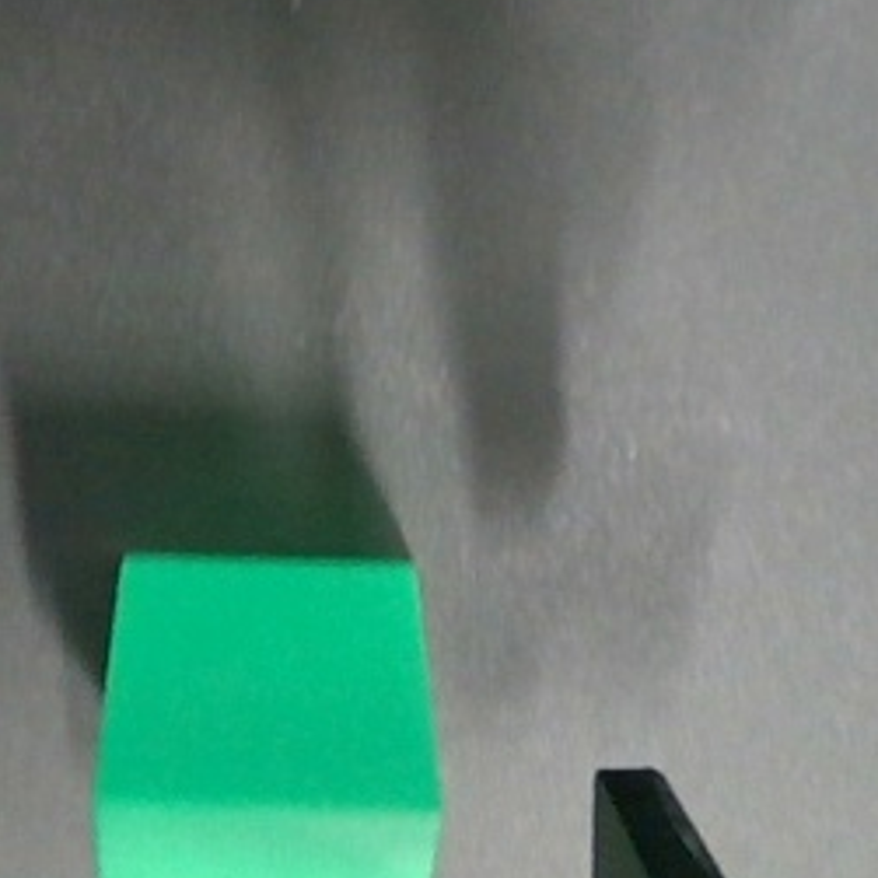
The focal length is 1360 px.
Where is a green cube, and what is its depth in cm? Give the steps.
Pixel: (264, 757)
Endpoints: (99, 773), (439, 779)
Apparent span = √((439 - 99)² + (779 - 773)²) = 340 px
Real span ≈ 3.4 cm
Distance = focal length · real span / apparent span = 1360 · 3.4 / 340 = 13.6 cm
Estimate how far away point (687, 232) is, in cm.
13.2
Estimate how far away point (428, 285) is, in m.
0.135
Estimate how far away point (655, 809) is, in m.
0.137
